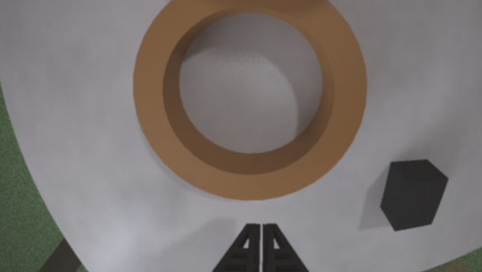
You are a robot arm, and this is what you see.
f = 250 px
From the look of it, the spot at pixel 429,136 is 136 mm from the camera.
Along the gripper's pointing direction, the block at 412,193 lies ahead of the fingertips by 17 mm.
The displacement from the fingertips to the roll of tape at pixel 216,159 in the end-effector frame is 23 mm left, 19 mm up and 28 mm forward.
The arm's lateral step to align the jaws with the block at 412,193 is 86 mm right.
